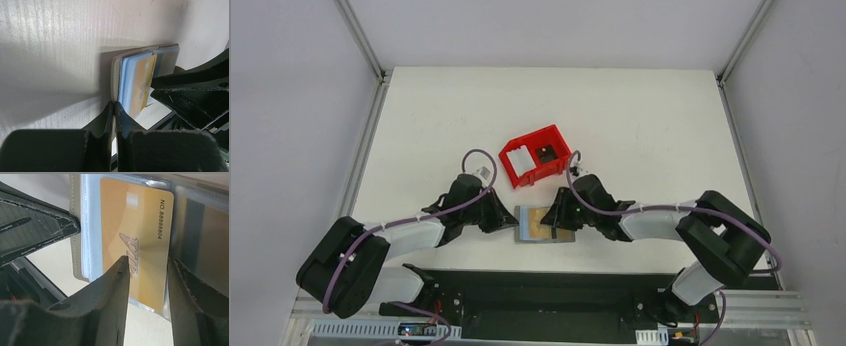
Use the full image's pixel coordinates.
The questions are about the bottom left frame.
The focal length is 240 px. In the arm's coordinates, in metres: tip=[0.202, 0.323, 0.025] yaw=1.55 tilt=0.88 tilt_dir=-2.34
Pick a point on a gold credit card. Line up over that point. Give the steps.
Gold credit card: pixel (135, 235)
Spot straight below the gripper: (154, 257)
Gap right in the image ≈ -0.014 m
Gap up in the image ≈ 0.013 m
Image right, in the arm's axes = (cos(yaw), sin(yaw)) = (cos(1.55), sin(1.55)) = (0.021, 1.000)
Image up, in the arm's axes = (-sin(yaw), cos(yaw)) = (-1.000, 0.021)
Move = gap right × image right + gap up × image up = -0.014 × (0.021, 1.000) + 0.013 × (-1.000, 0.021) = (-0.013, -0.014) m
Goal = tip + move = (0.202, 0.323) + (-0.013, -0.014) = (0.189, 0.309) m
Distance to move = √((-0.013)² + (-0.014)²) = 0.019 m
Already lined up (within 0.02 m)? 0.019 < 0.02, so yes
